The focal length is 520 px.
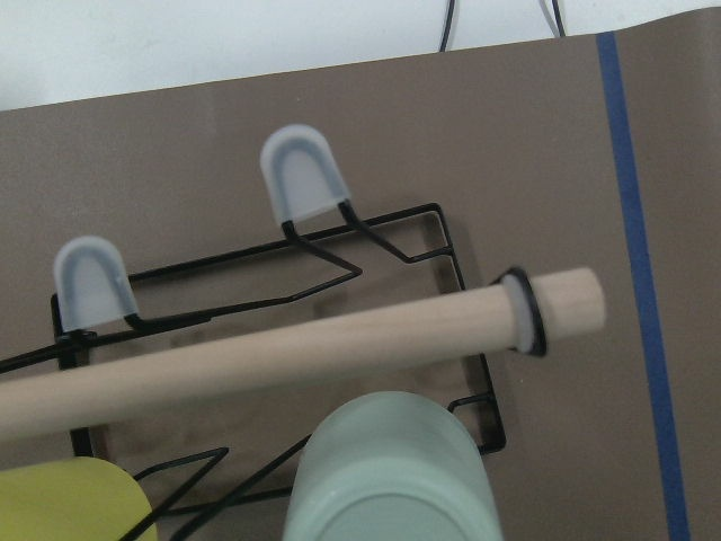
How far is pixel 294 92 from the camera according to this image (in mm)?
316

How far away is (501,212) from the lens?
0.960ft

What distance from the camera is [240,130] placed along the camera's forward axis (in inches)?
12.51

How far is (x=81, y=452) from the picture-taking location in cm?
29.7

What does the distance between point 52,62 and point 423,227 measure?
0.373m

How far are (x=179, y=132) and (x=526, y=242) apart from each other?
0.715 feet

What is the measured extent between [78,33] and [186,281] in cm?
29.1

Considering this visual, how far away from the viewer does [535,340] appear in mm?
107

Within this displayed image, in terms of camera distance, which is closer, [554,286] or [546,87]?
[554,286]

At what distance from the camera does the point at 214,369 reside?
11.5cm

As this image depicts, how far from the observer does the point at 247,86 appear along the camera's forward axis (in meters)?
0.320

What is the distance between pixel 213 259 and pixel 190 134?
8.1 cm

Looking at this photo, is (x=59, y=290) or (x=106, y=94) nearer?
(x=59, y=290)

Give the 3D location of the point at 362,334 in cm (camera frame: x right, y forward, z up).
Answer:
(0.0, 11.3, -1.3)

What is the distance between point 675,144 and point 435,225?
13.6cm

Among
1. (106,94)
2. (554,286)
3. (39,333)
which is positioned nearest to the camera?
(554,286)

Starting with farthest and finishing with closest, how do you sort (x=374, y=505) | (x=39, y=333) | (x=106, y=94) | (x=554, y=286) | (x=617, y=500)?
(x=106, y=94)
(x=39, y=333)
(x=617, y=500)
(x=374, y=505)
(x=554, y=286)

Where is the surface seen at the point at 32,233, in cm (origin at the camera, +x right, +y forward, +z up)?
(-20.5, 32.6, 2.4)

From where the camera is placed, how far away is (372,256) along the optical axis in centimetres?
29.9

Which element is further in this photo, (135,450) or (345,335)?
(135,450)

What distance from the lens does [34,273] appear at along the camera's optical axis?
0.322m

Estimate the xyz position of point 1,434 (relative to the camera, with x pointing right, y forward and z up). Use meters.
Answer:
(-0.084, 0.121, -0.038)

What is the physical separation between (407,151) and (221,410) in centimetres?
18.2
